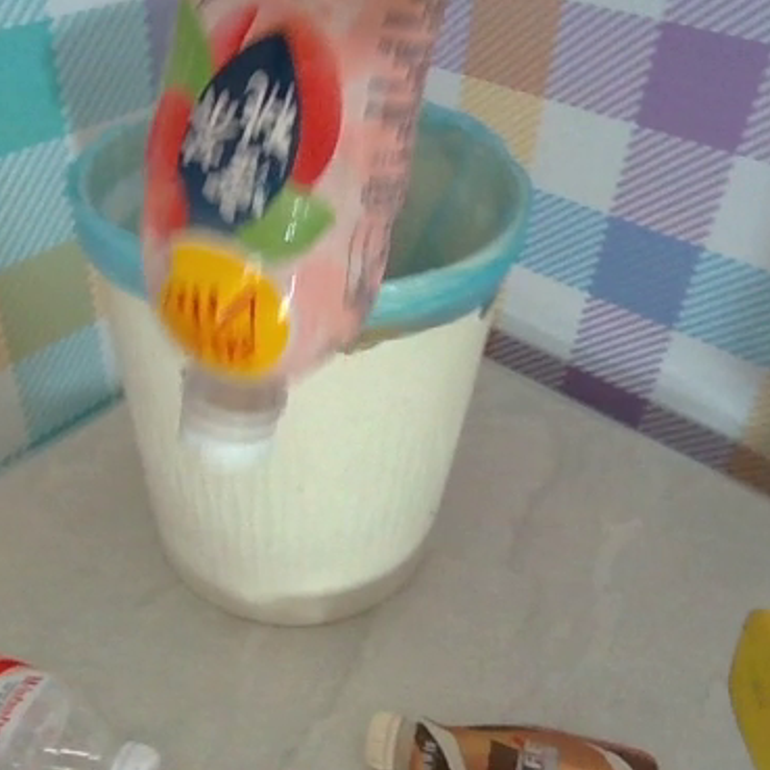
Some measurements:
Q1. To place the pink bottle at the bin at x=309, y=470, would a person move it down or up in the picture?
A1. down

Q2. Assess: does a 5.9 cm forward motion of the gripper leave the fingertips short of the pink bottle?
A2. yes

